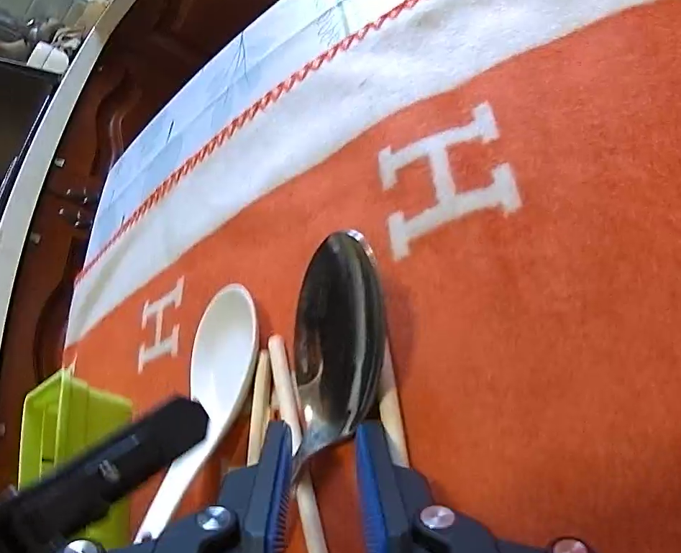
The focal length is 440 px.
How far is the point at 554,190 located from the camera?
0.364 feet

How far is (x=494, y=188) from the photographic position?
124mm

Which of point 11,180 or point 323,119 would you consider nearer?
point 323,119

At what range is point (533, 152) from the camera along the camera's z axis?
11.9 cm

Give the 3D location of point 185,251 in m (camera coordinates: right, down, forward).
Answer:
(-0.086, -0.015, 0.235)

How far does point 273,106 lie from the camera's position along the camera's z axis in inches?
8.80

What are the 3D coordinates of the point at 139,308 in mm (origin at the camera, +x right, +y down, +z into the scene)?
(-125, 18, 255)

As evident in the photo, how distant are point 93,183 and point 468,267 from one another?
23.39 inches

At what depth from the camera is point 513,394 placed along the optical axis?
0.101 metres

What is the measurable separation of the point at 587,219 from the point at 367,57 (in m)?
0.130

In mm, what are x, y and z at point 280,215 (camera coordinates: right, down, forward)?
(-25, -26, 186)

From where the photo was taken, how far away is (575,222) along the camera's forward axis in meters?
0.104

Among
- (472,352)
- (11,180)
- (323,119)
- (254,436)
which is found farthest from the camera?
(11,180)

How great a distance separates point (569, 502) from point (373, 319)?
0.071m

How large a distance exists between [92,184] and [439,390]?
601 mm

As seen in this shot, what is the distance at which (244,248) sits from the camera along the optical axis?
0.642 feet

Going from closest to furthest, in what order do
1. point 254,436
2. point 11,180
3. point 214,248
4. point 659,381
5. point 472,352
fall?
1. point 659,381
2. point 472,352
3. point 254,436
4. point 214,248
5. point 11,180

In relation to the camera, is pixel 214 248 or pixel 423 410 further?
pixel 214 248

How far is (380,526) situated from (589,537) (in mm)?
50

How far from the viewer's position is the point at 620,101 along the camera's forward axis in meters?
0.104

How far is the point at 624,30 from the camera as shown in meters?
0.107

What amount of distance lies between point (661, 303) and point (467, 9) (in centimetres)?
14.0

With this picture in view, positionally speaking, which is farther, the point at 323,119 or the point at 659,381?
the point at 323,119
